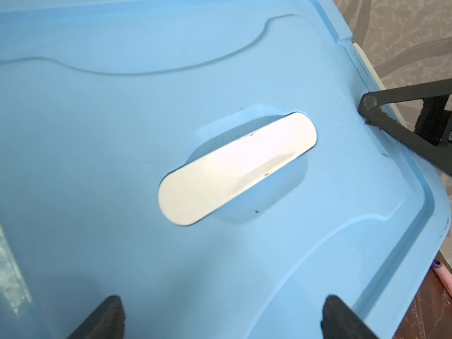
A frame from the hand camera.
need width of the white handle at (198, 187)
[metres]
0.024 metres
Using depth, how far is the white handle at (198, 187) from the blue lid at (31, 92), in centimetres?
7.9 centimetres
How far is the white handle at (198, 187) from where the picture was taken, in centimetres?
12.8 centimetres
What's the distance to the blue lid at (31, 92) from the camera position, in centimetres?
11.0 centimetres
